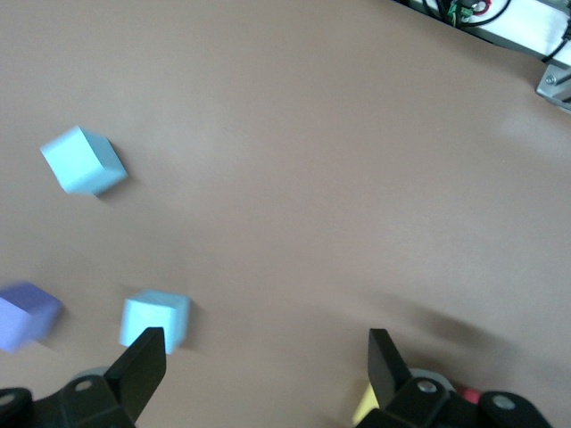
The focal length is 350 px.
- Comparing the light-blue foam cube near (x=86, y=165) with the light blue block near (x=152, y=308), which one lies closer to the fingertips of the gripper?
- the light blue block
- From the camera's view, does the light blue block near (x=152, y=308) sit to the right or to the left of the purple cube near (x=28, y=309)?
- right
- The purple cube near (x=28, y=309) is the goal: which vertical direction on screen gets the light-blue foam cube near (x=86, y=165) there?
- down
